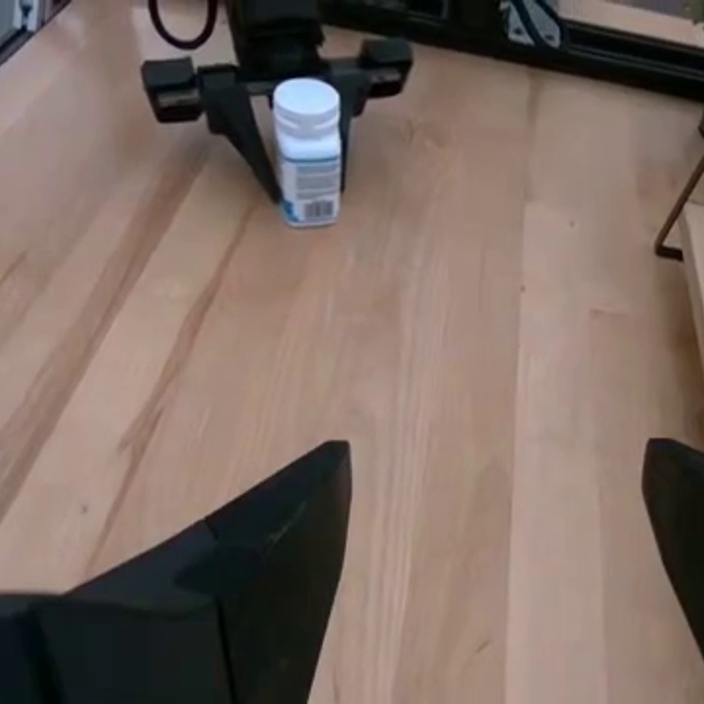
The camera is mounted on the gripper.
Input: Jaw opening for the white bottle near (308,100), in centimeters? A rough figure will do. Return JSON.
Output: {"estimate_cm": 4}
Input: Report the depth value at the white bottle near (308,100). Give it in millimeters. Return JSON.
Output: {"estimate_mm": 374}
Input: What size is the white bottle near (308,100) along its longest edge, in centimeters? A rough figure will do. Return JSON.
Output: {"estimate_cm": 9}
